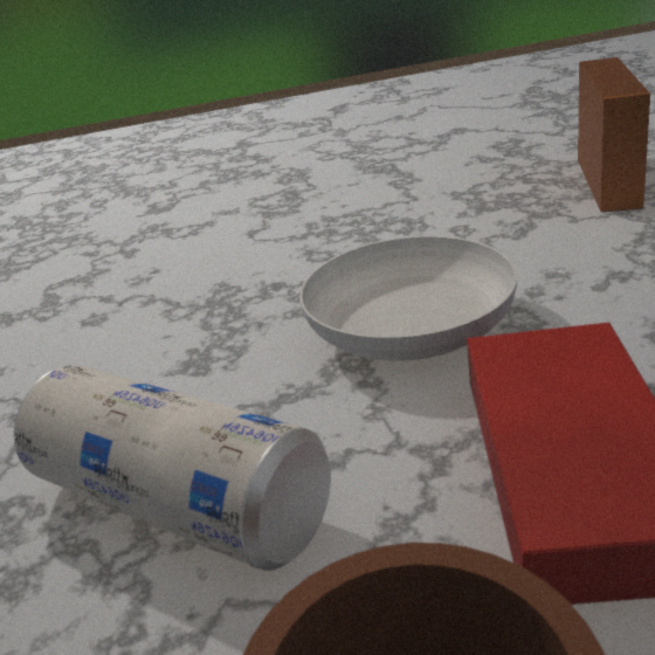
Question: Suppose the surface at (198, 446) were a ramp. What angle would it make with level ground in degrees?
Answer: about 23 deg

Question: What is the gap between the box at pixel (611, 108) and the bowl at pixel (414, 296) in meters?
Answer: about 0.129m

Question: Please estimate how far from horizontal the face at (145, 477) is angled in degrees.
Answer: about 60 deg

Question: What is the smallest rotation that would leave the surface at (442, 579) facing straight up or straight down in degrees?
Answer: about 90 deg

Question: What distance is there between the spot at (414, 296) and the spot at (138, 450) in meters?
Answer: about 0.206m

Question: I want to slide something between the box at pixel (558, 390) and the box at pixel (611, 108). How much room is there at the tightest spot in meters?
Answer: about 0.191m

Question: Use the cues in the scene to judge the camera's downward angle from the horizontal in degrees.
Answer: about 30 deg

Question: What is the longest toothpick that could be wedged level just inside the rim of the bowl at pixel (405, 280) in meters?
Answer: about 0.113m

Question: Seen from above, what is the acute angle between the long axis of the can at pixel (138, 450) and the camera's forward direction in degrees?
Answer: about 53 deg

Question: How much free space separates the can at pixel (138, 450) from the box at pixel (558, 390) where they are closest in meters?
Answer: about 0.063m

